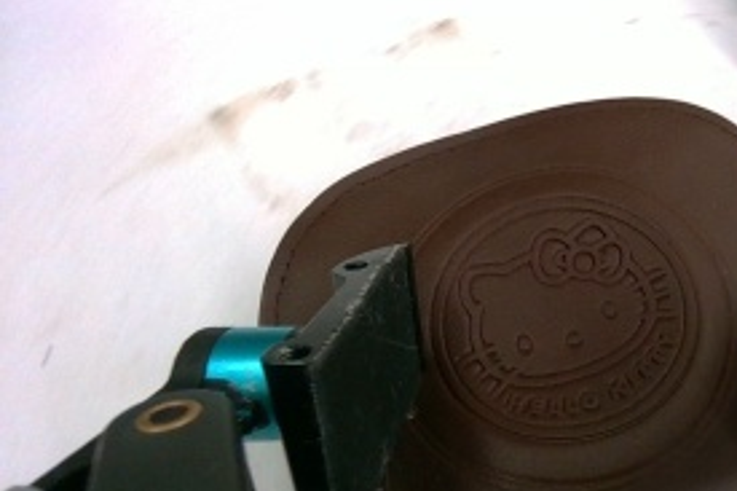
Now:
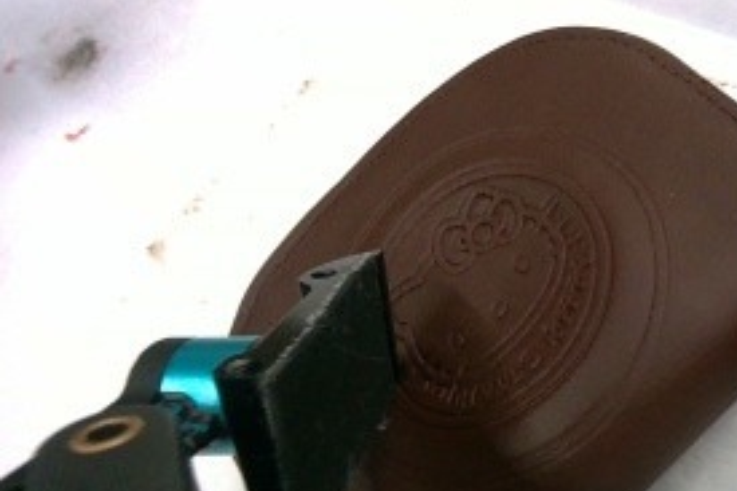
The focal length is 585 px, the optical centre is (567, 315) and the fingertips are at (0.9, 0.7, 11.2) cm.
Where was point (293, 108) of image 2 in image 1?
[411, 55]
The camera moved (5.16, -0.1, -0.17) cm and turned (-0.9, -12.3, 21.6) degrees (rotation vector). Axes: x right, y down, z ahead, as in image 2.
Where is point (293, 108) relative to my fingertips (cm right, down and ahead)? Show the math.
In image 1: (411, 55)
Lens distortion: small
Without the rotation = (411, 55) rotated by (0.9, 12.3, -21.6) degrees = (455, 107)
Parallax in x = 455 − 293 = 162 px
Pixels from centre = 455 − 567 = -112 px
Depth = (focal length × move right − pixels from centre × move ahead) ÷ parallax = (585 × 5.16 − (-112) × (-0.17)) ÷ 162 = (3018.6 − 19.04) ÷ 162 = 2999.56 ÷ 162 = 18.5 cm
Right of the camera = (x − centre x) × depth ÷ focal length = (293 − 567) × 18.5 ÷ 585 = -8.7 cm
Down from the camera = (y − centre y) × depth ÷ focal length = (108 − 315) × 18.5 ÷ 585 = -6.5 cm
Offset = (right, down, depth) − fingertips = (-8.7, -6.5, 18.5) − (0.9, 0.7, 11.2) = (-9.6, -7.2, 7.3) cm
Between the fingers? no
